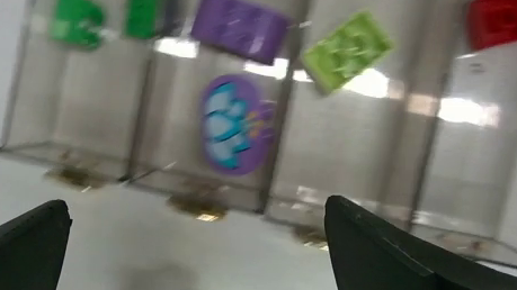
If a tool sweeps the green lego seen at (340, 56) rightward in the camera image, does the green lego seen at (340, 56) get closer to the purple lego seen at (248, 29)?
no
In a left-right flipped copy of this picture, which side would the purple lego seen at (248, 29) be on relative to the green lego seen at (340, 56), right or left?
right
